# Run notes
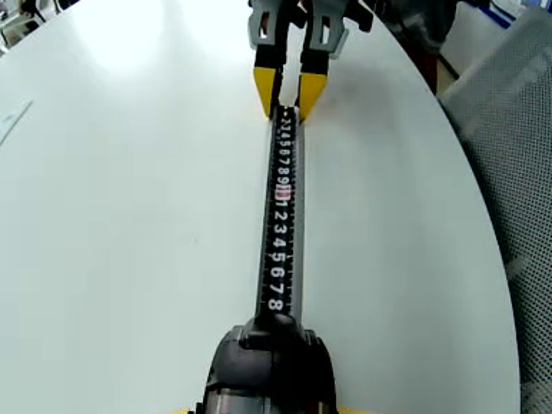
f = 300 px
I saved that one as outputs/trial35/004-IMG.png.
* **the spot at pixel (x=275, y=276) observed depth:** 18.1 cm
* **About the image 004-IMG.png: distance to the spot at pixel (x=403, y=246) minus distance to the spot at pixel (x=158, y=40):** -22.6 cm
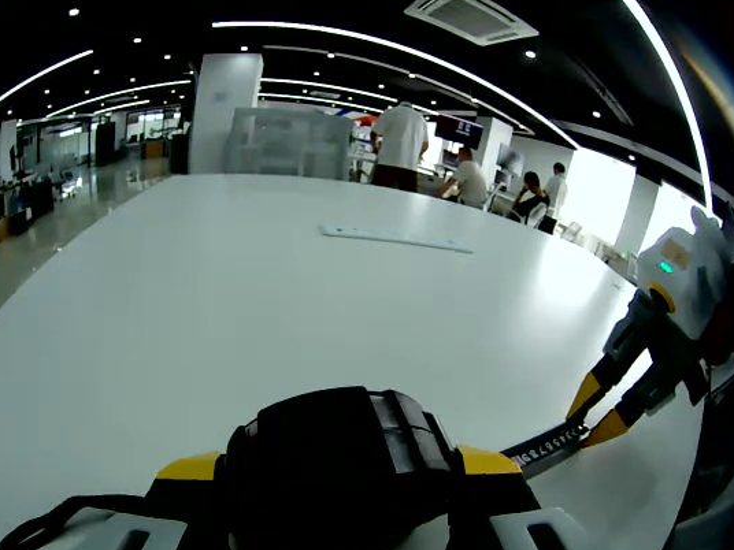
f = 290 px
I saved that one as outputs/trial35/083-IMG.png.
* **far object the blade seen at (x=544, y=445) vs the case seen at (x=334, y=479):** the blade
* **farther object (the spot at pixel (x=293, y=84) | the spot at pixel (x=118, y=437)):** the spot at pixel (x=293, y=84)
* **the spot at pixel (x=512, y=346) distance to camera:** 28.1 cm
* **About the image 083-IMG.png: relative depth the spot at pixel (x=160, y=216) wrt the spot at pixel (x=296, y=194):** -26.1 cm
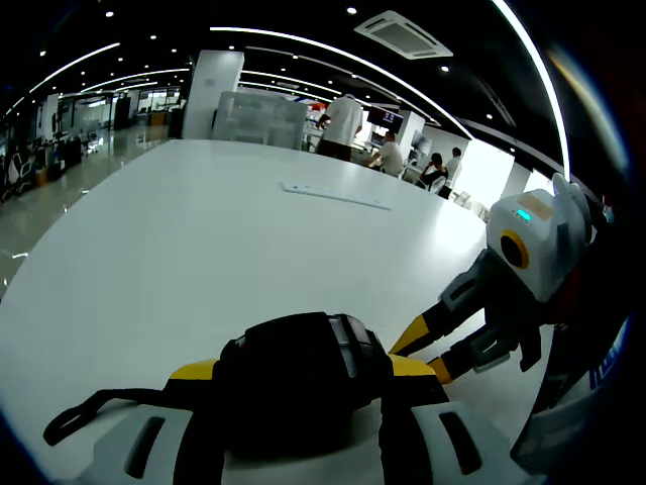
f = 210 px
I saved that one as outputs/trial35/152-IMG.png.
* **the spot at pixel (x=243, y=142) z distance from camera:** 82.5 cm
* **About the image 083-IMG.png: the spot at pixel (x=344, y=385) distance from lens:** 19.1 cm
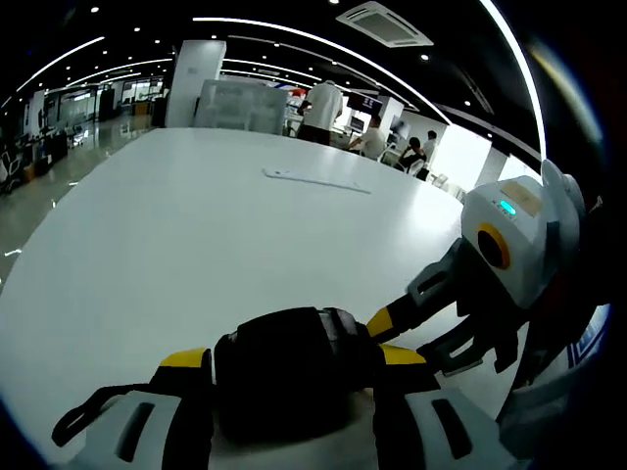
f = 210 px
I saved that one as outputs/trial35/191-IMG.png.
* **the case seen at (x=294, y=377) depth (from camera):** 6.7 cm
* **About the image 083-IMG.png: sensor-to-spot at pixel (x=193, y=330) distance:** 20.2 cm
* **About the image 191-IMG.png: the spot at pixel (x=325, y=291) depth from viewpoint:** 21.4 cm
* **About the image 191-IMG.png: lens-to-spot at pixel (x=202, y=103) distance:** 76.2 cm
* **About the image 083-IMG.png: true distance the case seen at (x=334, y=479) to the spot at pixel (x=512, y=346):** 28.2 cm
